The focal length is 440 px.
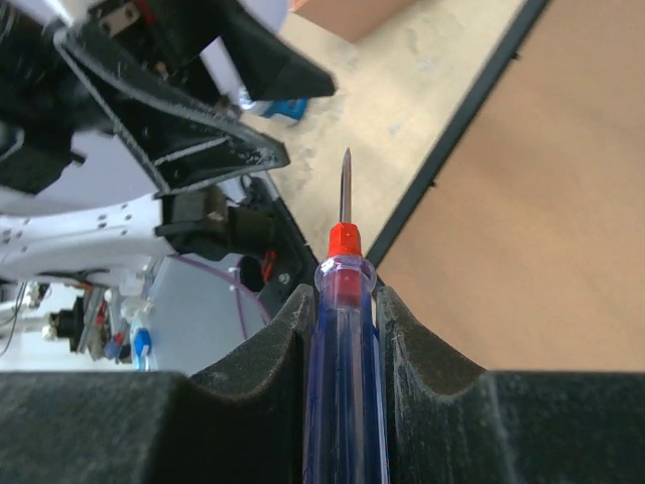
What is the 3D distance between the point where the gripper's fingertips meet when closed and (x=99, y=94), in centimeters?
18.3

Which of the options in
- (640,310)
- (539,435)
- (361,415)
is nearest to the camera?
(539,435)

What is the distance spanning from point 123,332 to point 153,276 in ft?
1.32

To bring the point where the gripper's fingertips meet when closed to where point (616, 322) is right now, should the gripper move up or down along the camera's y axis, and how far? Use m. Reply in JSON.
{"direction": "down", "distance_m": 0.032}

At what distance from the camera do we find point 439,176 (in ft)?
1.23

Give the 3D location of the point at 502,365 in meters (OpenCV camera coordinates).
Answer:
(0.132, 0.091, 0.310)

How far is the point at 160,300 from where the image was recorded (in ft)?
3.14

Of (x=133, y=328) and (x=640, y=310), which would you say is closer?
(x=640, y=310)

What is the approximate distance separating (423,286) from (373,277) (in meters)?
0.25

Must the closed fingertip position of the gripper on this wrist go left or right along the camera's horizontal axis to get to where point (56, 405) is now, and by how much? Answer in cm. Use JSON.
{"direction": "left", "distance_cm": 2.9}

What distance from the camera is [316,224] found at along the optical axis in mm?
546

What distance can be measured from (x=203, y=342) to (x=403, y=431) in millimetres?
732

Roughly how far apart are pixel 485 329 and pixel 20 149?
0.37 m

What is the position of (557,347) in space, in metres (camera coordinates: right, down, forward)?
(0.158, 0.071, 0.281)

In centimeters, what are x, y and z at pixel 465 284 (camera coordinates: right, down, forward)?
(11.5, 3.4, 34.4)

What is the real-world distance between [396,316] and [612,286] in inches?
8.67

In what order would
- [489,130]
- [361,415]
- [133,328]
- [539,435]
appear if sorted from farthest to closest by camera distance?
[133,328]
[489,130]
[361,415]
[539,435]

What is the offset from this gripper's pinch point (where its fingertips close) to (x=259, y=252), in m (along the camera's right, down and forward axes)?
(-0.091, -0.003, 0.440)

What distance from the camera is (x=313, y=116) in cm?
57.9

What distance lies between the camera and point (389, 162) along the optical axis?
0.46m

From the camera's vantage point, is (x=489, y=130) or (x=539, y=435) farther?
(x=489, y=130)

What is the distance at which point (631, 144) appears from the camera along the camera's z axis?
260 mm

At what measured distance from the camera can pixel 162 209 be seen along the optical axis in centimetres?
51.6

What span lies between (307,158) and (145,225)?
214mm

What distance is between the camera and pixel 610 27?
0.921 ft

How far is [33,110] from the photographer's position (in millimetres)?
312

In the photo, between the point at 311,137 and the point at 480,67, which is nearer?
the point at 480,67
